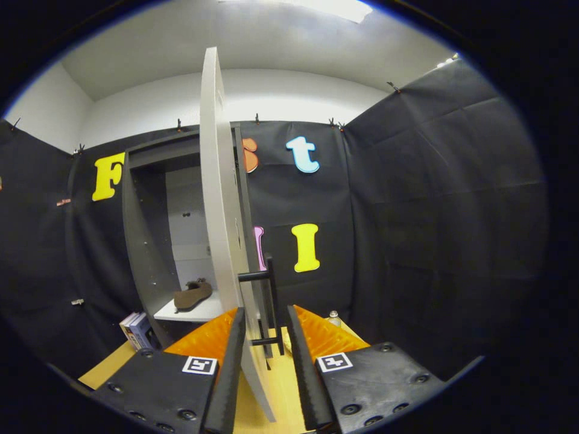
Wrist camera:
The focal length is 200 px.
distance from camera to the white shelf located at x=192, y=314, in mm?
Close to 458 millimetres.
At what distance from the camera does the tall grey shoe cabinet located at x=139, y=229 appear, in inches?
It's roughly 18.7 inches from the lens.
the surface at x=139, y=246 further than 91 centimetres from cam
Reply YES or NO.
NO
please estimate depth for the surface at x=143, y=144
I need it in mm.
Close to 433 millimetres.
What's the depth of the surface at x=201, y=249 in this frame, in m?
Close to 0.717 metres.
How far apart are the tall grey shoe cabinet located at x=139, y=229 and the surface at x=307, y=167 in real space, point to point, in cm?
I'd say 78.7 centimetres.
